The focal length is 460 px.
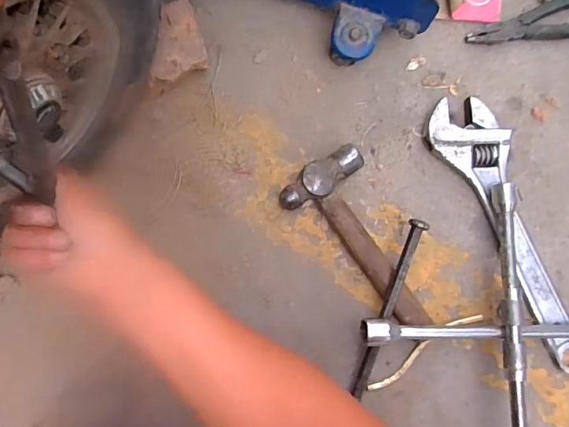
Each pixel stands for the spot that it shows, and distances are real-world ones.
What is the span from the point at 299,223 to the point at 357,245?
7.8cm

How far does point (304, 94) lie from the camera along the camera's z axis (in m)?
0.580

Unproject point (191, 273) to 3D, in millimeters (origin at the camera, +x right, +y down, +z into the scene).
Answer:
(-115, 74, 562)

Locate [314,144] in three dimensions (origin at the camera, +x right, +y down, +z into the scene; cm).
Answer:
(3.8, -8.7, 57.9)

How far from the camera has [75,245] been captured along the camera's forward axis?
1.058 ft

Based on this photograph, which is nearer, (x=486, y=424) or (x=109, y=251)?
(x=109, y=251)

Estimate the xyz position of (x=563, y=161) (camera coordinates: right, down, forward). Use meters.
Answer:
(0.351, -0.065, 0.592)

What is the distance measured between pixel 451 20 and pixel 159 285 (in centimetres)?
50.4

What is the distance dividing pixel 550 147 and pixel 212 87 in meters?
0.430

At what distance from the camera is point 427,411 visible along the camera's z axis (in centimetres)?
56.9

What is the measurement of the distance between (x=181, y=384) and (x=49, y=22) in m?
0.298

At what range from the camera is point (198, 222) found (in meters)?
0.565

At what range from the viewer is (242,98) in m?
0.575

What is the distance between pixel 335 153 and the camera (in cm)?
55.4

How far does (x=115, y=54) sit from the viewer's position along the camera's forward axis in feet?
1.439

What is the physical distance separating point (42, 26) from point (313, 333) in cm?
42.5

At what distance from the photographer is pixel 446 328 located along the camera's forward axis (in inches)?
21.50

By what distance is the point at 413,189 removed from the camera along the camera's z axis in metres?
0.582

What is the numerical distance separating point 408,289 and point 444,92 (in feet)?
0.834

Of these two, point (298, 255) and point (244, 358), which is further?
point (298, 255)
